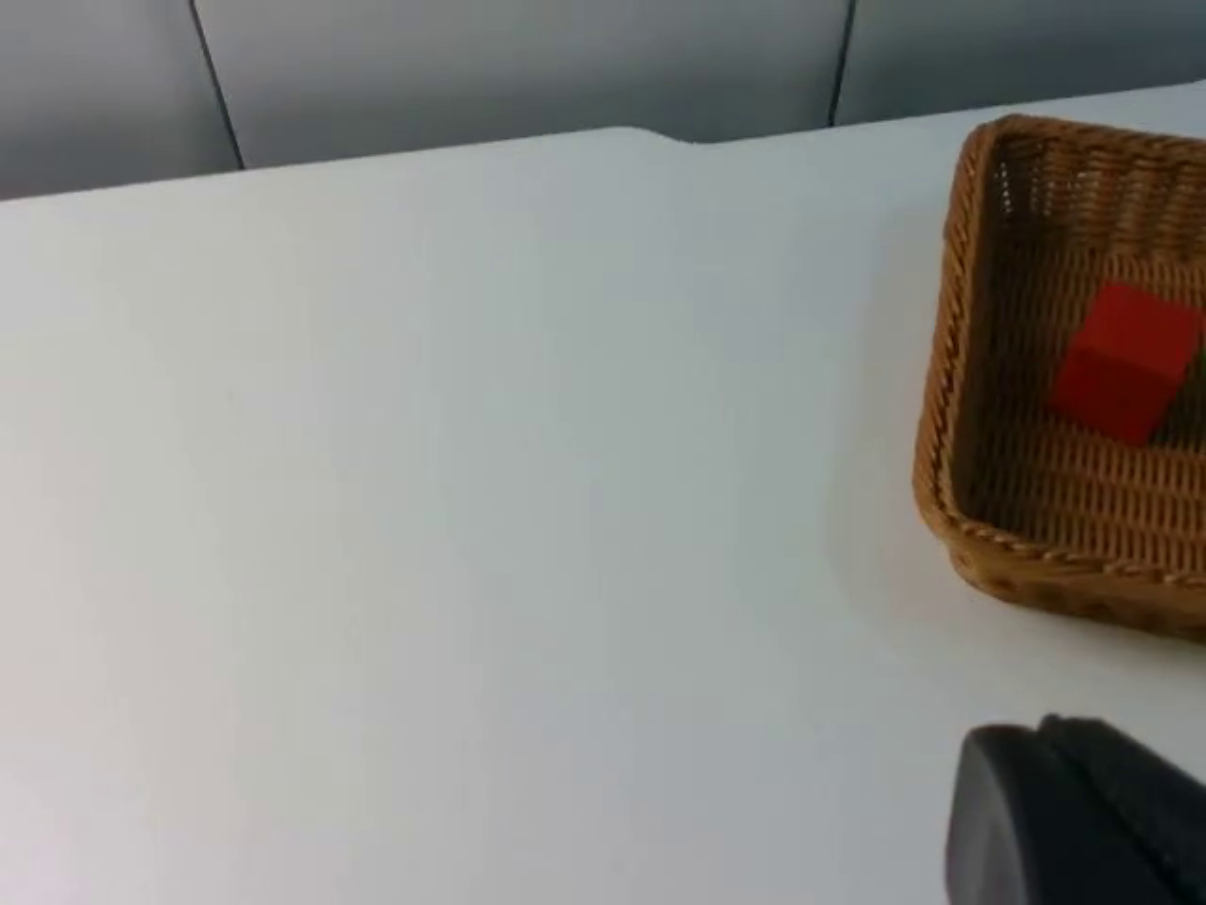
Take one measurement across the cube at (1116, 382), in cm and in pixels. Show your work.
Physical size ≈ 6.9 cm
Edges: (1094, 432), (1156, 297)
Size in the image = √((1156 - 1094)² + (432 - 297)²) = 149 px
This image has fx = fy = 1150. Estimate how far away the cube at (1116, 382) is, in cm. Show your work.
Depth = focal length · physical size / size in the image = 1150 · 6.9 / 149 = 53.3 cm
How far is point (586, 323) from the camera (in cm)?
62.5
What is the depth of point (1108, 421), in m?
0.560
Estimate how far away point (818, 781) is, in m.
0.469
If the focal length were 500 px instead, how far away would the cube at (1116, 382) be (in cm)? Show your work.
Depth = focal length · physical size / size in the image = 500 · 6.9 / 149 = 23.2 cm
